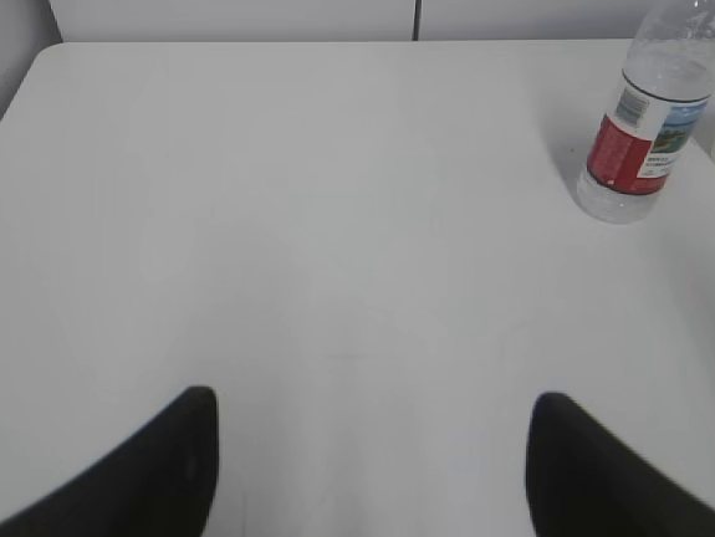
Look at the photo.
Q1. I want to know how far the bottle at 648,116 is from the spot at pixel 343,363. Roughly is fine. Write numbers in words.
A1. eleven inches

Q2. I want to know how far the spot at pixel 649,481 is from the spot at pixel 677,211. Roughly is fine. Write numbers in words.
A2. nineteen inches

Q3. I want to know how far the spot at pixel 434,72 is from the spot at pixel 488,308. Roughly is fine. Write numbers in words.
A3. thirteen inches

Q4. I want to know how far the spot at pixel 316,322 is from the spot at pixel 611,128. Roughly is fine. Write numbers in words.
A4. ten inches

